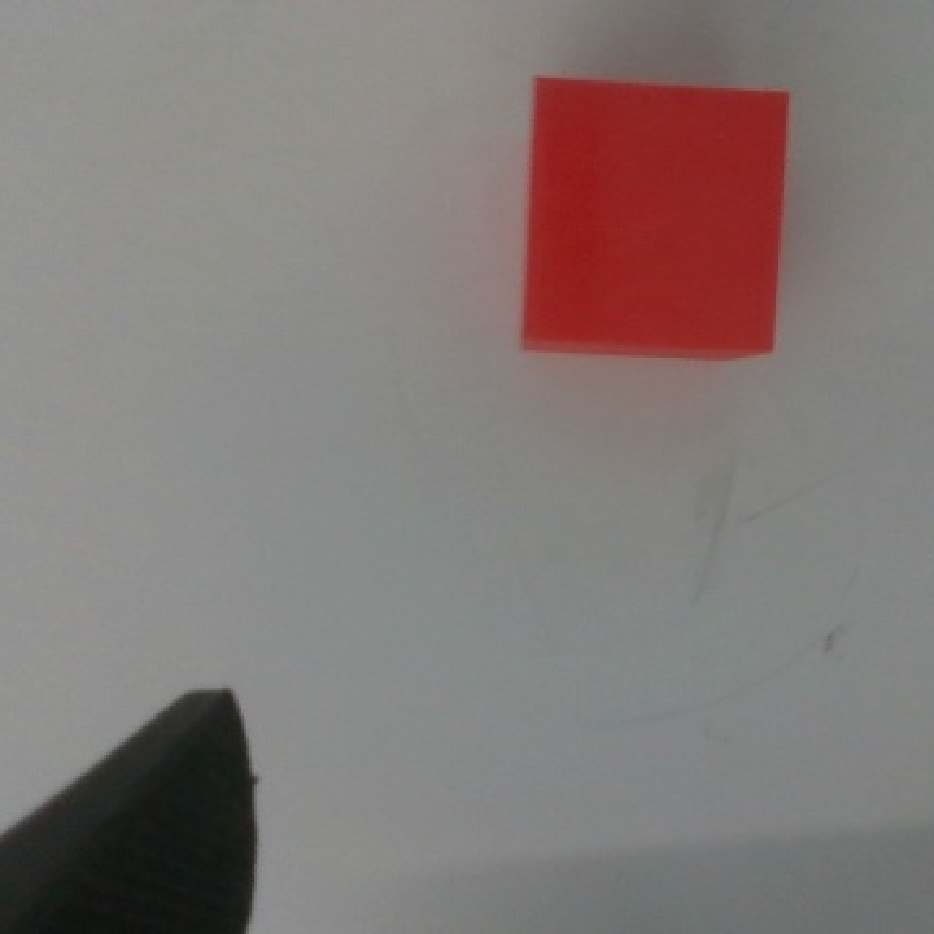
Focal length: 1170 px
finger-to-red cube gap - 13.0 cm.
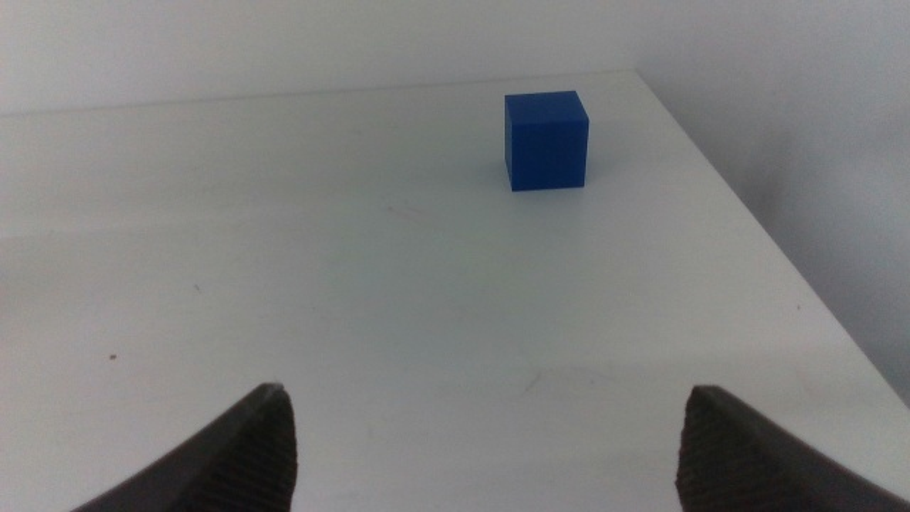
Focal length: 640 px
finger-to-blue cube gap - 34.2 cm.
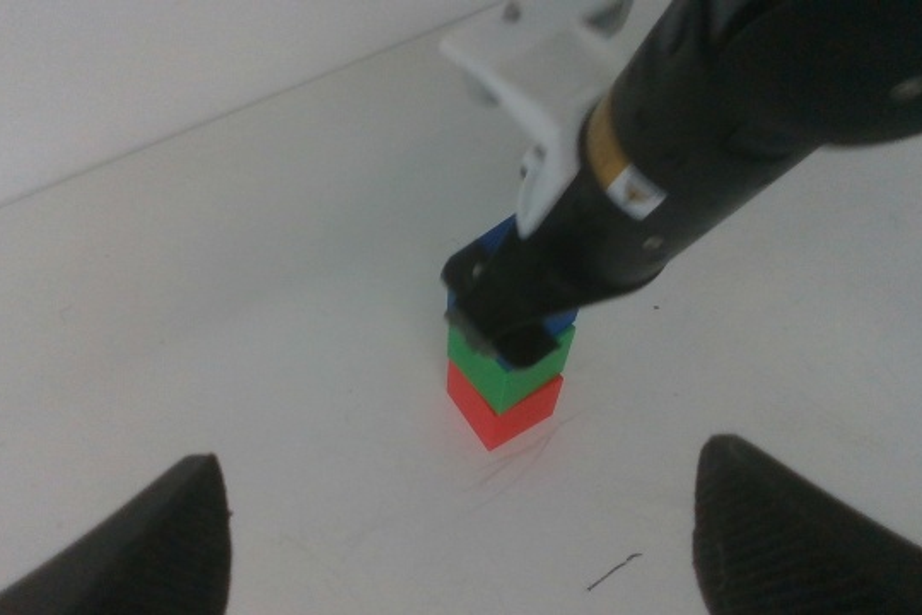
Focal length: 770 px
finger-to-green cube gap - 29.6 cm.
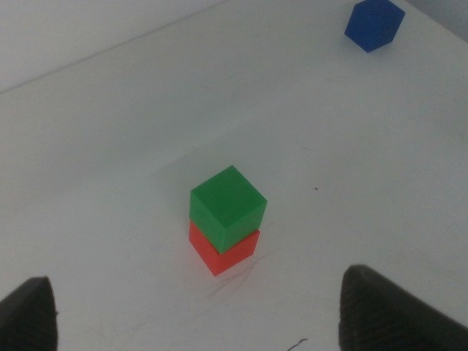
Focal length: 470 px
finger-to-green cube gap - 29.4 cm.
